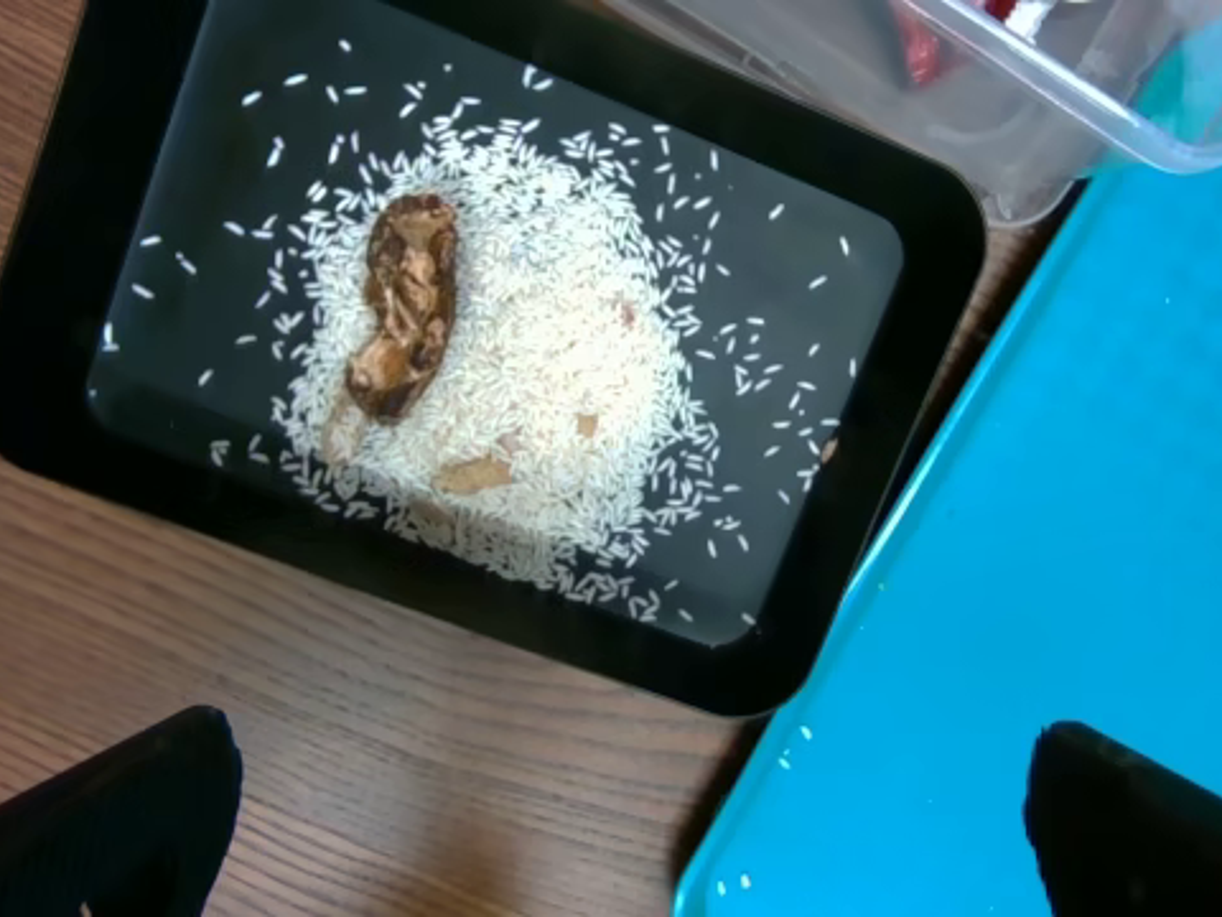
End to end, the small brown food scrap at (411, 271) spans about 7 cm.
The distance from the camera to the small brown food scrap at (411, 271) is 26 cm.
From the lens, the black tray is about 28 cm away.
